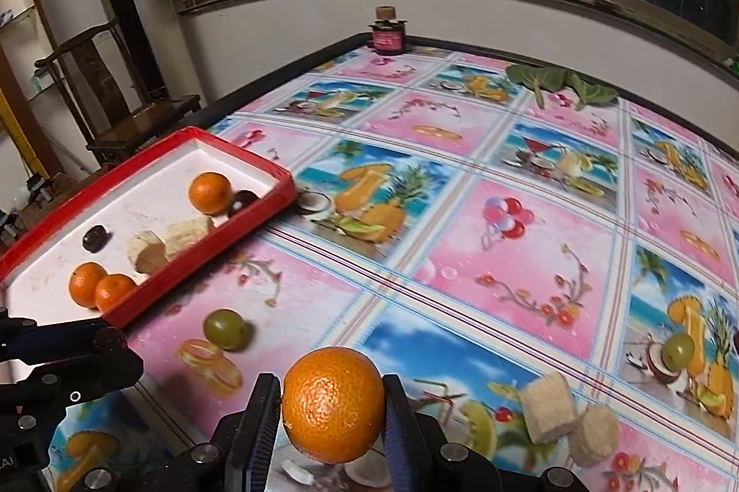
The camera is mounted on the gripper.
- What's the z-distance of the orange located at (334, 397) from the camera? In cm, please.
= 10.3
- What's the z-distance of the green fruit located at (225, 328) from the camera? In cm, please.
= 20.5
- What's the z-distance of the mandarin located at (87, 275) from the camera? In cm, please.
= 23.2
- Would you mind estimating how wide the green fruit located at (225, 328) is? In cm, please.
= 2.8
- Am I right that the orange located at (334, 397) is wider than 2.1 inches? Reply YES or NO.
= NO
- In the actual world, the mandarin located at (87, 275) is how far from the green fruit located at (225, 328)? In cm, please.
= 12.9
